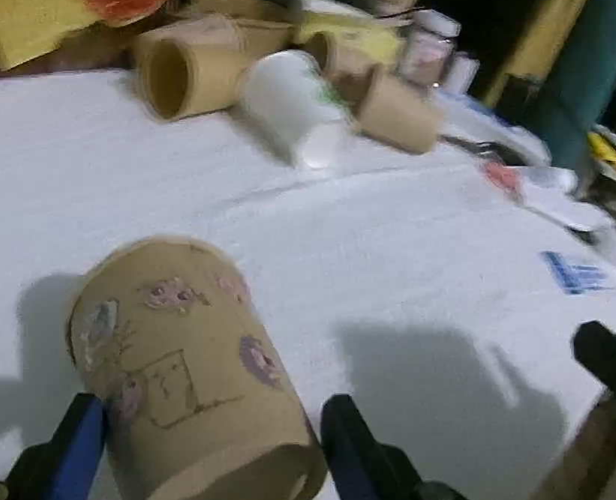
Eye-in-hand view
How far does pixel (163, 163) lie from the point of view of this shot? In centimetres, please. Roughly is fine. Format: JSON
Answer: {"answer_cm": 31}
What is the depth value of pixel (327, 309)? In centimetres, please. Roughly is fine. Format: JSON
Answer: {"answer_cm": 26}
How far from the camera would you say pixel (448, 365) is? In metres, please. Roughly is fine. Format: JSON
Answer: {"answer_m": 0.27}
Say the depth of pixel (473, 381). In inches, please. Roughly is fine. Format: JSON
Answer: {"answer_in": 10}
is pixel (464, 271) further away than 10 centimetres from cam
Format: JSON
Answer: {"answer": true}
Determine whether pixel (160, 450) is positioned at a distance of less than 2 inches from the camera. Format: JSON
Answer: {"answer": false}
